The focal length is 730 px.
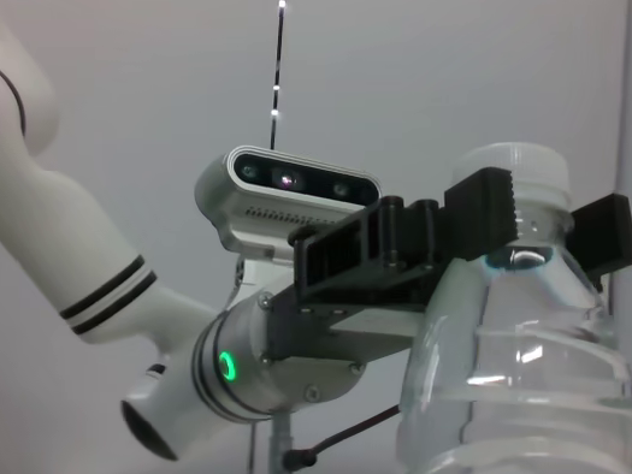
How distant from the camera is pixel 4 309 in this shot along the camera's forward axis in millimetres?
752

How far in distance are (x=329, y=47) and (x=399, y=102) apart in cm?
9.9

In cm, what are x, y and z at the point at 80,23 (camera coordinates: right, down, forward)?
(-24.7, -22.4, 77.5)

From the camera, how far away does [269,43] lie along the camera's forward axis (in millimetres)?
800

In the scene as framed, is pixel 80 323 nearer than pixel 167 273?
Yes

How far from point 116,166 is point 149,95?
84 mm

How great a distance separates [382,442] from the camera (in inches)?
32.57

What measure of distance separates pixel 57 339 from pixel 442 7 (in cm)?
54.5

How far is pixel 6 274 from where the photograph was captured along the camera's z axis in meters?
0.753

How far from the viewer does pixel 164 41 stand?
0.788 m

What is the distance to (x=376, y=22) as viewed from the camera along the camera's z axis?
0.807m

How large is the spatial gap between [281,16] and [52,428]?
49.6cm

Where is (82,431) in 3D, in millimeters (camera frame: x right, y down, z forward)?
(-240, 200, 765)

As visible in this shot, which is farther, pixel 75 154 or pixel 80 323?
pixel 75 154

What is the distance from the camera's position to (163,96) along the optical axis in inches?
31.15

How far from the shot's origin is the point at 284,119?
80.7 cm

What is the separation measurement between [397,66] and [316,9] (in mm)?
110

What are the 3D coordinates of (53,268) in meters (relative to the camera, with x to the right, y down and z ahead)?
(-0.145, 0.018, 0.410)

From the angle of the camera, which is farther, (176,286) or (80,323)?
(176,286)

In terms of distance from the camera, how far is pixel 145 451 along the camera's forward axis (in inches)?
30.60

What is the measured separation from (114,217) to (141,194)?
0.037 m
